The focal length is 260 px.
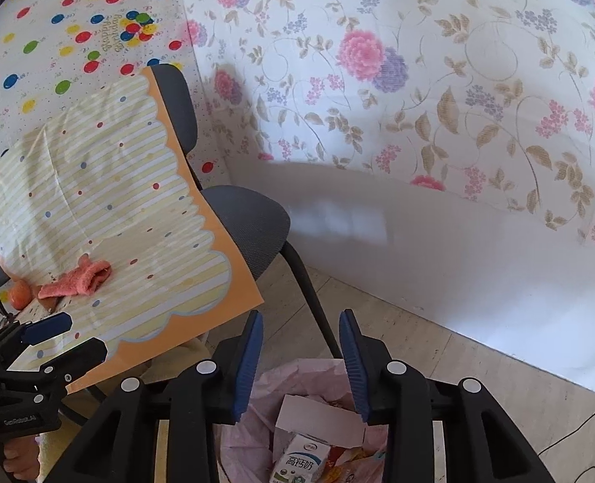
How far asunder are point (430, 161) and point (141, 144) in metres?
0.611

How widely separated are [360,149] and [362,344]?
0.532 m

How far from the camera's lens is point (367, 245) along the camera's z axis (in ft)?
2.283

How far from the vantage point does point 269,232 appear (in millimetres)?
346

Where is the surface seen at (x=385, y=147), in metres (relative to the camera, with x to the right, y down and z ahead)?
(0.183, -0.199, 0.500)

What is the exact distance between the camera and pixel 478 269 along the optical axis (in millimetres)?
479

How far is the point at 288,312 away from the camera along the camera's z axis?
0.814m

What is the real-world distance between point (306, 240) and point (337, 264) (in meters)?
0.136

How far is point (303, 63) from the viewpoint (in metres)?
0.498

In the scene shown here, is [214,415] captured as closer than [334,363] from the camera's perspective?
Yes

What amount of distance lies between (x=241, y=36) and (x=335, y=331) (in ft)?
2.968

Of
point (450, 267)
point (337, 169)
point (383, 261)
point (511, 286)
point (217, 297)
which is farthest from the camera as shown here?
point (383, 261)

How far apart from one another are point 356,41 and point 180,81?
15.71 inches

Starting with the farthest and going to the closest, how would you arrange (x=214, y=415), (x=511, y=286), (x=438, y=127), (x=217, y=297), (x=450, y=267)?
(x=450, y=267) > (x=511, y=286) > (x=438, y=127) > (x=217, y=297) > (x=214, y=415)

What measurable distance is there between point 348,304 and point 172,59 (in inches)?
40.36

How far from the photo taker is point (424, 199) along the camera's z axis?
1.641 feet

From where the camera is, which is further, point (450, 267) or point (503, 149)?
point (450, 267)

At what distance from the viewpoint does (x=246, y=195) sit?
1.445ft

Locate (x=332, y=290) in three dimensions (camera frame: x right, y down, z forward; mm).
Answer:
(119, 163, 859)

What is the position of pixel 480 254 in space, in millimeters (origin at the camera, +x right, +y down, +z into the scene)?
(394, 23, 459)

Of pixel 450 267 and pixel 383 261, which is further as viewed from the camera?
pixel 383 261

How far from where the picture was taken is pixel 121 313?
261 millimetres

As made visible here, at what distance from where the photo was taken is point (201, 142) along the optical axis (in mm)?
868
